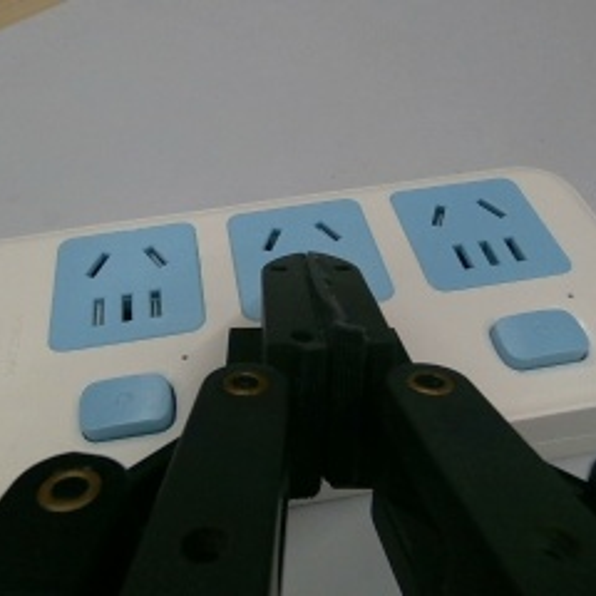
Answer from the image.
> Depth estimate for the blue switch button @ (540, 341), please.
About 109 mm.
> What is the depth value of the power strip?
About 116 mm.
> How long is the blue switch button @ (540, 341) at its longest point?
About 19 mm.
